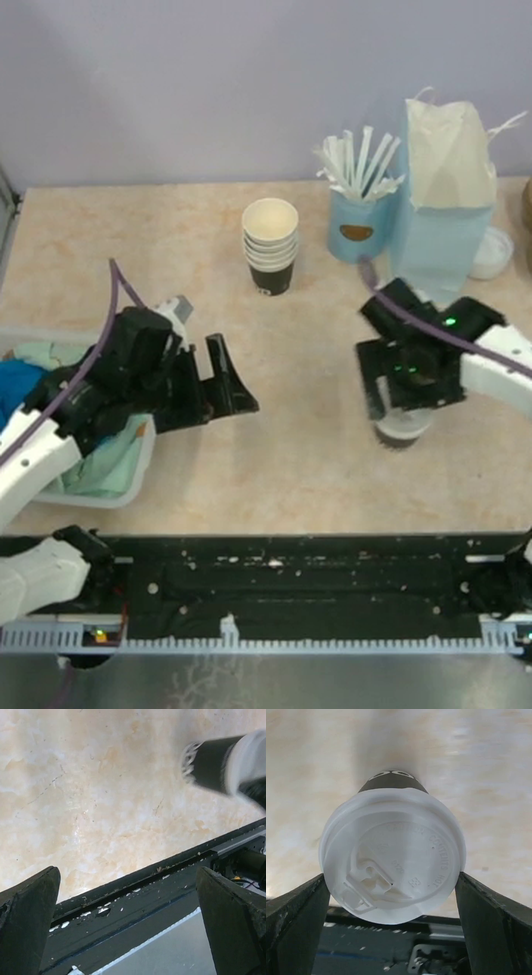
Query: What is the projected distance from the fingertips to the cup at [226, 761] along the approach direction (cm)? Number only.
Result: 17.7
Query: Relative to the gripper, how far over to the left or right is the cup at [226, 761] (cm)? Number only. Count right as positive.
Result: 12.0
